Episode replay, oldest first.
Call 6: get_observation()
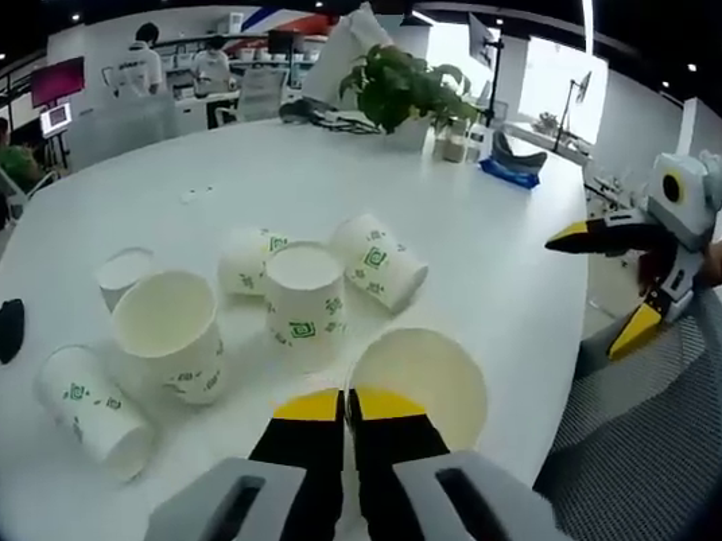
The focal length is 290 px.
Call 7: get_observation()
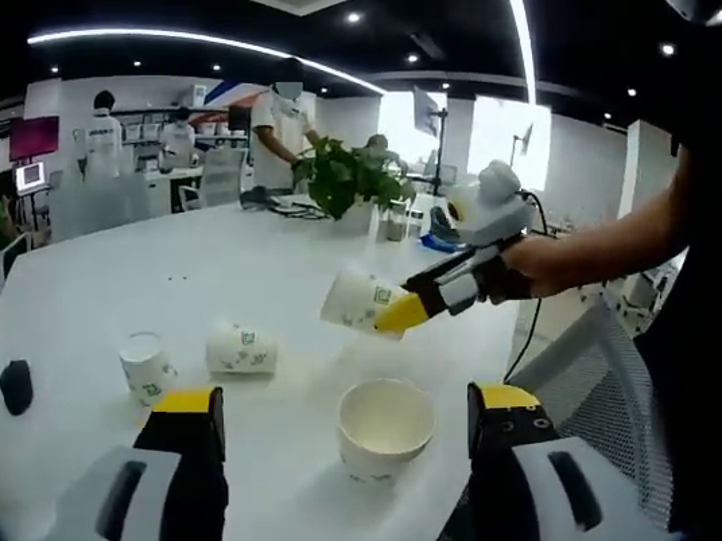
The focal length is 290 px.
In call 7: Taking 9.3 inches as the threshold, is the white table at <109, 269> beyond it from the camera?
Yes
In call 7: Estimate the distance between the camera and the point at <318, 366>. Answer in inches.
Approximately 14.2 inches
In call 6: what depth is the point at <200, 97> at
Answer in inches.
Approximately 93.1 inches
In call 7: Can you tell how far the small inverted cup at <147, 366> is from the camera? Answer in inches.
Approximately 8.1 inches
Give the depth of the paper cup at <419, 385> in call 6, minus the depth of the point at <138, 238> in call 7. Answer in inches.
-21.2 inches
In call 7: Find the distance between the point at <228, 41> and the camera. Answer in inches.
Approximately 101.2 inches
